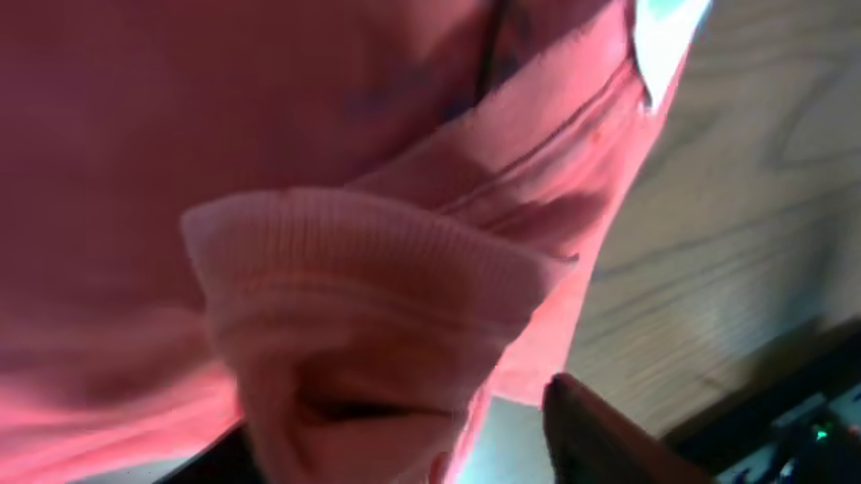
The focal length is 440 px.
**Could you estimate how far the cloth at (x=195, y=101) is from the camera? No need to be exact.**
116mm.

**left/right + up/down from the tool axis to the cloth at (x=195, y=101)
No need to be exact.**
Left: 63mm; up: 55mm.

